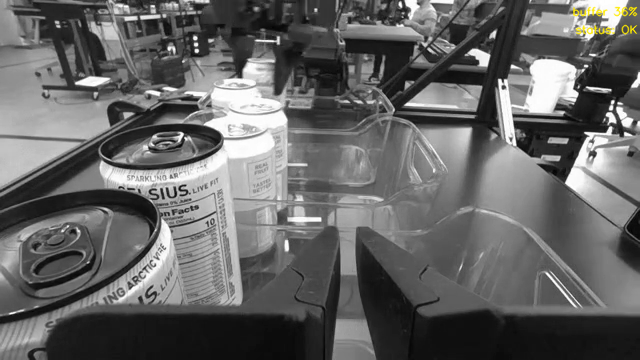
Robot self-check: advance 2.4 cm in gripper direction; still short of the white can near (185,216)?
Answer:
Yes.
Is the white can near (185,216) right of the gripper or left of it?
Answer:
Left.
